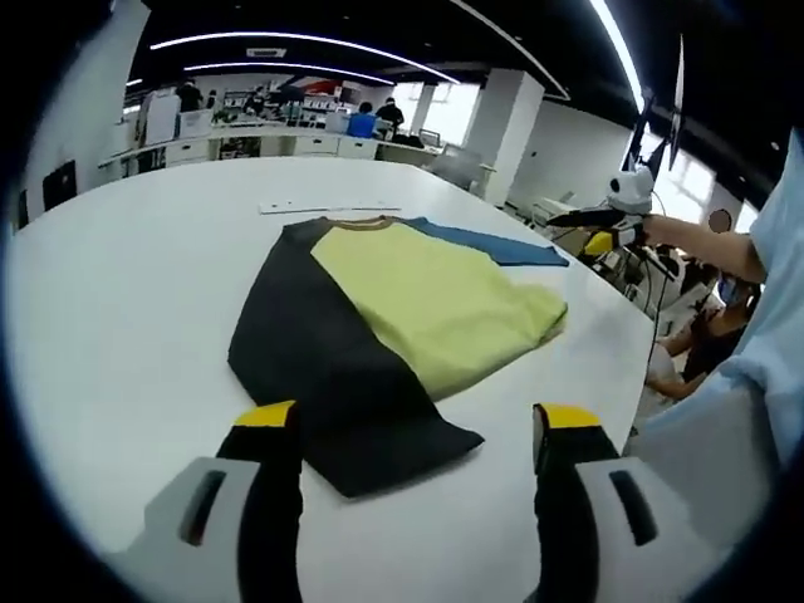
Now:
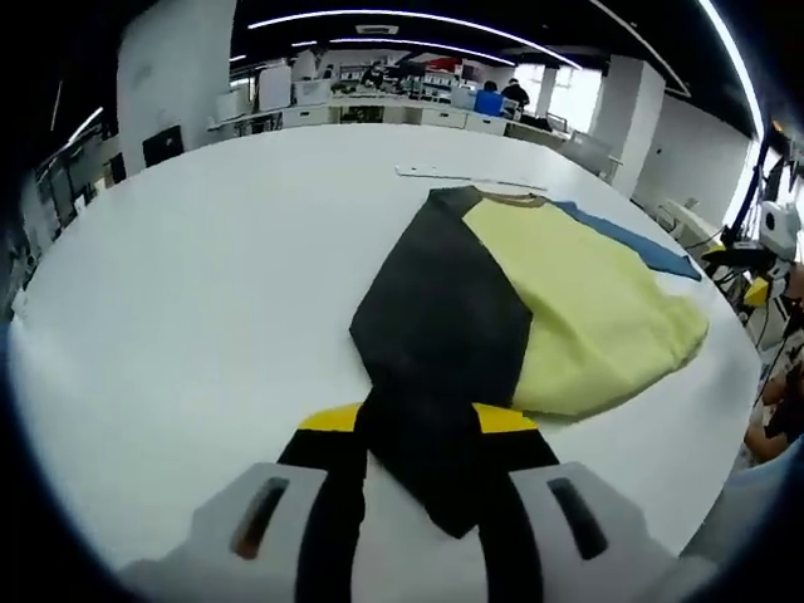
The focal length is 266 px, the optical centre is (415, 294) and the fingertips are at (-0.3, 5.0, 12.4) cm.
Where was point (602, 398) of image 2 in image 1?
[443, 386]
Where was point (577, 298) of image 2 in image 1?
[414, 306]
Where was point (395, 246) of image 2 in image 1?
[254, 283]
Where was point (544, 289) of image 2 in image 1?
[380, 305]
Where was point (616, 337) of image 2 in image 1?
[452, 333]
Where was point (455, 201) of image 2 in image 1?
[305, 234]
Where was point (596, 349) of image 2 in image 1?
[431, 348]
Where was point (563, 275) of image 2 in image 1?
[402, 288]
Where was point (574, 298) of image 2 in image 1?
[411, 306]
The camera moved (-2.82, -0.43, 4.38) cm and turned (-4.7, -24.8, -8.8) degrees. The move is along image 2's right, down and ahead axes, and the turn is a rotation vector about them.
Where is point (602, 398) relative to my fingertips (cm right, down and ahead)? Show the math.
Match in image 1: (443, 386)
Lens distortion: too large to triangulate
Estimated depth ≈ 13.0 cm
Right of the camera ≈ 12.1 cm
Down from the camera ≈ 6.7 cm
Offset = (right, down, depth) - fingertips = (12.1, 6.7, 13.0) - (-0.3, 5.0, 12.4) = (12.4, 1.7, 0.6) cm
Would closing now pinch that exact spot? no
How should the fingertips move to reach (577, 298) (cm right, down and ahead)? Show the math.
Match in image 1: (414, 306)
Lens distortion: too large to triangulate
Estimated depth ≈ 19.0 cm
Right of the camera ≈ 13.4 cm
Down from the camera ≈ 0.3 cm
Offset = (right, down, depth) - fingertips = (13.4, 0.3, 19.0) - (-0.3, 5.0, 12.4) = (13.7, -4.7, 6.6) cm
Would closing now pinch that exact spot? no
